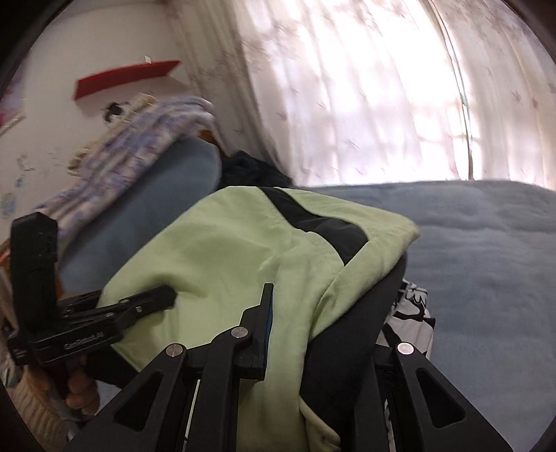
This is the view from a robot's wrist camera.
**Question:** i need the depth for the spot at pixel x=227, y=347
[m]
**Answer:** 0.073 metres.

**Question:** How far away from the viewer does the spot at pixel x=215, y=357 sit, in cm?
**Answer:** 6.7 centimetres.

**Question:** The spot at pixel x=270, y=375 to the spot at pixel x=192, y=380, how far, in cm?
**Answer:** 3.1 centimetres.

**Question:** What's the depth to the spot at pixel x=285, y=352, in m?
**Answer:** 0.077 metres.

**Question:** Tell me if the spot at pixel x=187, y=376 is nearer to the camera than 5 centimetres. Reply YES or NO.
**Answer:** NO.

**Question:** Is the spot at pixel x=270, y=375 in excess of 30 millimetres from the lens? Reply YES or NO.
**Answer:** YES.

